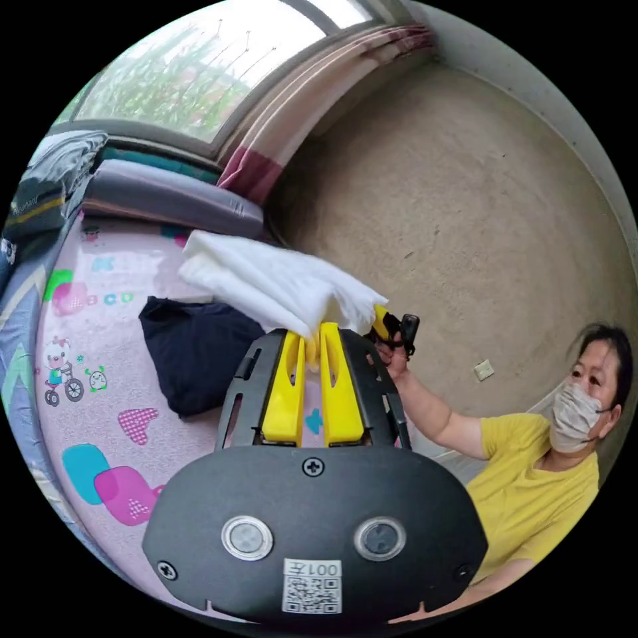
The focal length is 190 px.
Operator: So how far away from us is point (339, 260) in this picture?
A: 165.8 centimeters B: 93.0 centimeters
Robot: B
